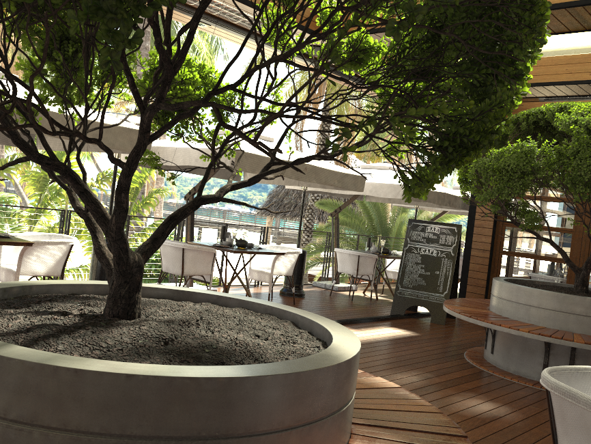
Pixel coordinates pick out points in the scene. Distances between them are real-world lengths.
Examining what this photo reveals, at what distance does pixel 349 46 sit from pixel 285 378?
1.87 metres

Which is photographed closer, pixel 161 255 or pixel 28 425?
pixel 28 425

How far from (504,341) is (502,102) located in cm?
460

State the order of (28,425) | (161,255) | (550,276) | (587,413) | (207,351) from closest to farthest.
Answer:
(28,425) < (207,351) < (587,413) < (161,255) < (550,276)

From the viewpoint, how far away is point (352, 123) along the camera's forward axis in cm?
135

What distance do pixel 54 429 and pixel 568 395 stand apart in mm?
1819

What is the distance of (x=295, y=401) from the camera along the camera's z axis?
178 centimetres

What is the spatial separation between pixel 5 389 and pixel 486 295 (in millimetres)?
9022

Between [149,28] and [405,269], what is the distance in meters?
9.87

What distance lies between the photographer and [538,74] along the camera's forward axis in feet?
21.7

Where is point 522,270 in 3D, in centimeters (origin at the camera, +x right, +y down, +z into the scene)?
(350, 75, 943)

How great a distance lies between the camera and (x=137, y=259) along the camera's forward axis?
2.24 m

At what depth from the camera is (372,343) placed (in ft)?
21.3

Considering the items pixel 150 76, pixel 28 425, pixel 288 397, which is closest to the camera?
pixel 28 425

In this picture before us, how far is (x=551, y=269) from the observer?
30.0 feet

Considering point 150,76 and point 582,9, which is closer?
point 150,76

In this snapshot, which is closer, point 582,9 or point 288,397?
point 288,397

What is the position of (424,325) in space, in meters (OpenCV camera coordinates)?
(1.72, 1.37, 8.11)

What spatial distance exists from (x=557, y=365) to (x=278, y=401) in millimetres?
4579

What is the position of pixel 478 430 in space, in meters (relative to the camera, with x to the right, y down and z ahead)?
(1.22, 1.39, 4.09)

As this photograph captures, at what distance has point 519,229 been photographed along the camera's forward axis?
9.51m

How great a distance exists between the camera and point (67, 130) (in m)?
1.57

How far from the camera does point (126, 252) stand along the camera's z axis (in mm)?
2184
